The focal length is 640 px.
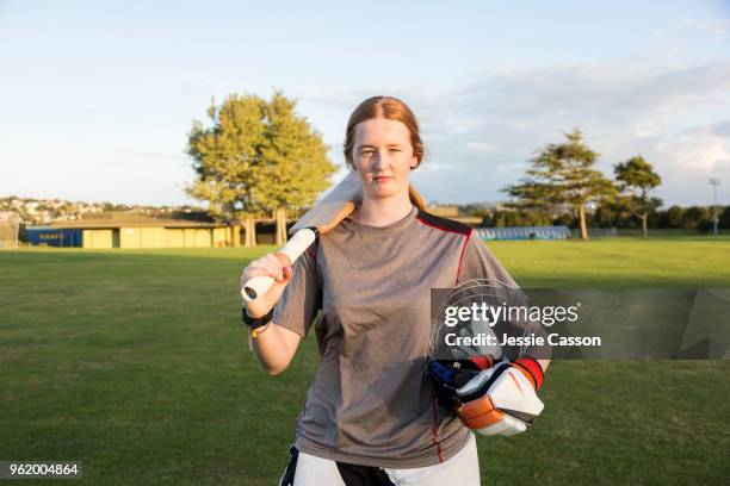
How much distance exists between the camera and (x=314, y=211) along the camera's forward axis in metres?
2.57

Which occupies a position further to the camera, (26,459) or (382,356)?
(26,459)

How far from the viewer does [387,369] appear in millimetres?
2338

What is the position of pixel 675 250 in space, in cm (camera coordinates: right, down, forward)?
(1875, 47, 3850)

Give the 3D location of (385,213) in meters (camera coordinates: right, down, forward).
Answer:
(0.08, -0.11, 2.51)

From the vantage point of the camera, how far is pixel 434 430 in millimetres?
2326

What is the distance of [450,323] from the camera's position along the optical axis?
2.35 m

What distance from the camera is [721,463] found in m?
5.16

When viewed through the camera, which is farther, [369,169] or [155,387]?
[155,387]

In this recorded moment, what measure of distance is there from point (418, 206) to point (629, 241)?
66.4 meters

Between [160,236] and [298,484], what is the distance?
8155cm

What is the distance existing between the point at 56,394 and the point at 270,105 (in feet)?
231

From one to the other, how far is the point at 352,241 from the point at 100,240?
276 ft

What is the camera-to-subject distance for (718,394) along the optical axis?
289 inches

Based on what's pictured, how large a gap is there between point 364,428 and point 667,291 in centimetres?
1678

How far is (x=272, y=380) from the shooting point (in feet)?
26.6

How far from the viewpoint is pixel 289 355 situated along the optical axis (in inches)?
101

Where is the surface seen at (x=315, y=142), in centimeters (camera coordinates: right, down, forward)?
(-601, -1224, 7750)

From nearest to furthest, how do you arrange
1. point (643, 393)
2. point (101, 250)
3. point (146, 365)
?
point (643, 393) → point (146, 365) → point (101, 250)

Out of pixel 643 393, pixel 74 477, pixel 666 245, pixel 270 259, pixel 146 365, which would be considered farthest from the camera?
pixel 666 245

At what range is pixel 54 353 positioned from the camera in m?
9.73

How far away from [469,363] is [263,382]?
19.9 feet

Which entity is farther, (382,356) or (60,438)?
(60,438)
